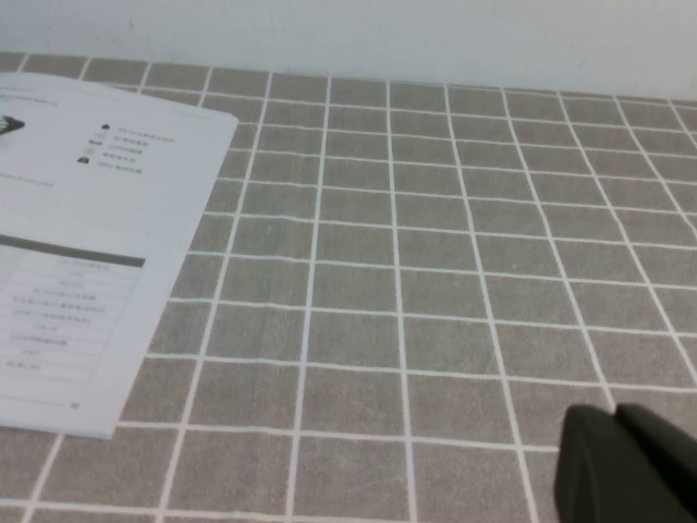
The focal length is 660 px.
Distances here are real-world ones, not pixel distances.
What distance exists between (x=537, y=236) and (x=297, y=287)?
0.163 meters

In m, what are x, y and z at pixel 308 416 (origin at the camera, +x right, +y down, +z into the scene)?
(-0.017, 0.064, 0.301)

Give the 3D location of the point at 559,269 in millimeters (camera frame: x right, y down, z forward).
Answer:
(128, -4, 400)

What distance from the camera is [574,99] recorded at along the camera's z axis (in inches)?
22.75

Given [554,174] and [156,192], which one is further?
[554,174]

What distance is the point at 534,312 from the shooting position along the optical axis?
1.212 ft

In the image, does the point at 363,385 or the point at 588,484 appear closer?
the point at 588,484

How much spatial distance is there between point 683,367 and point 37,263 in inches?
13.58

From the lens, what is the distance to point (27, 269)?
34.9 centimetres

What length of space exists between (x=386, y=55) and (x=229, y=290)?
0.296 meters

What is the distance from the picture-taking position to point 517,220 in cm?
43.4

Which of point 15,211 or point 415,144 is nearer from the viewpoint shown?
point 15,211

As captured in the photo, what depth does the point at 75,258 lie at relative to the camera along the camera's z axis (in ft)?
1.181

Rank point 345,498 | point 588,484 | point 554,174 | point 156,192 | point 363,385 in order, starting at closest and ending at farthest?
1. point 588,484
2. point 345,498
3. point 363,385
4. point 156,192
5. point 554,174

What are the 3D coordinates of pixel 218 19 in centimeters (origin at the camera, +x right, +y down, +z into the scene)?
(-10.4, -20.8, 53.8)

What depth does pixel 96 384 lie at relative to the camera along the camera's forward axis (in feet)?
0.987

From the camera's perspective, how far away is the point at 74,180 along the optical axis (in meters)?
0.411

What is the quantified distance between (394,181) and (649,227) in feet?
0.564

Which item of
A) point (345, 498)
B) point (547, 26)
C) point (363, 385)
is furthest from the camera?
point (547, 26)

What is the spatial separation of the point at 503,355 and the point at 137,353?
0.183 meters

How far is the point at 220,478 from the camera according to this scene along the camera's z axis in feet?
0.897

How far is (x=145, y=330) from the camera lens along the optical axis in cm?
32.9

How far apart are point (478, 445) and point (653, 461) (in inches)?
8.33
